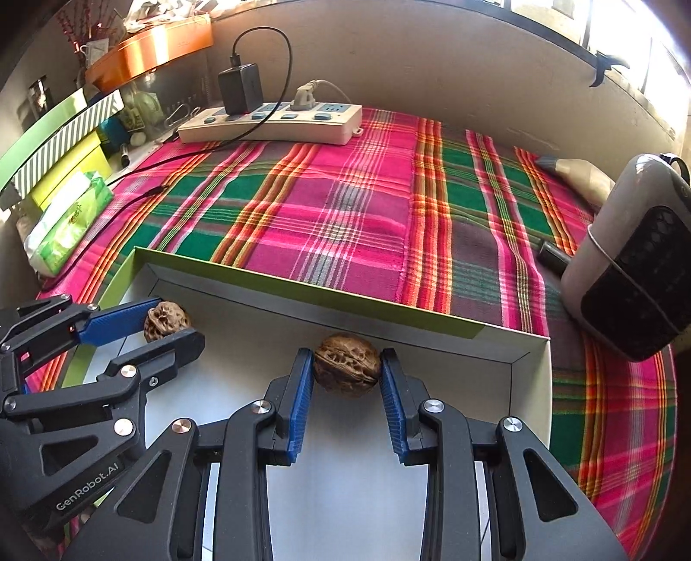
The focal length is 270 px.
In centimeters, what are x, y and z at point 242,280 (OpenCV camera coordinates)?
(-4.9, -0.5, 12.4)

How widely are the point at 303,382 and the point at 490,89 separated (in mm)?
456

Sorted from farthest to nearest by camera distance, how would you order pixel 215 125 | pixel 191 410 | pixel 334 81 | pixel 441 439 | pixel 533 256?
pixel 334 81, pixel 215 125, pixel 533 256, pixel 191 410, pixel 441 439

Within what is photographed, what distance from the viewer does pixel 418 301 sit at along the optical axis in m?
0.15

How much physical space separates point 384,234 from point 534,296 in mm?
116

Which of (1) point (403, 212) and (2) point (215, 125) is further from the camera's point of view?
(2) point (215, 125)

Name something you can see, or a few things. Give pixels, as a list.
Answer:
- small grey heater [635,263]

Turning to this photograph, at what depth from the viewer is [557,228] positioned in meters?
0.19

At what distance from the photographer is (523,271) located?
0.16 metres

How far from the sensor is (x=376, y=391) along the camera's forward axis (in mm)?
120

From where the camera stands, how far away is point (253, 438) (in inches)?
2.53

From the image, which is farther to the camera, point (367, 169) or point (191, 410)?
point (367, 169)

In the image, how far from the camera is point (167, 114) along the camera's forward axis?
324 mm

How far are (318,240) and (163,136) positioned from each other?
413 millimetres

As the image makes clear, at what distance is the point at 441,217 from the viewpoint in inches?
7.39

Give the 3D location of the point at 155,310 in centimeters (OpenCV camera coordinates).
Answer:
(-9.9, 1.1, 11.5)

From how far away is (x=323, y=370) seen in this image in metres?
0.11

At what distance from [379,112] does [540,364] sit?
1.169 feet
